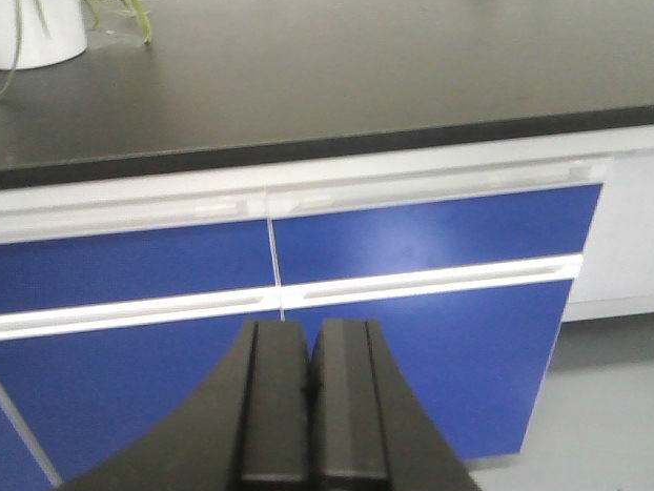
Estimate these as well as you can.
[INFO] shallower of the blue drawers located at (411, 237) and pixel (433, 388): The blue drawers located at (411, 237).
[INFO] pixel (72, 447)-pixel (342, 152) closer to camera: Pixel (342, 152).
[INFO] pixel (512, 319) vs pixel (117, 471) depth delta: 26.3in.
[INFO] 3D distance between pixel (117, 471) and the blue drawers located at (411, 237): 22.3in.
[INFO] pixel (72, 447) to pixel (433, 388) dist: 22.0in.
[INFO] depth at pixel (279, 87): 23.5in.
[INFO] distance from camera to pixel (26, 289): 22.4in.
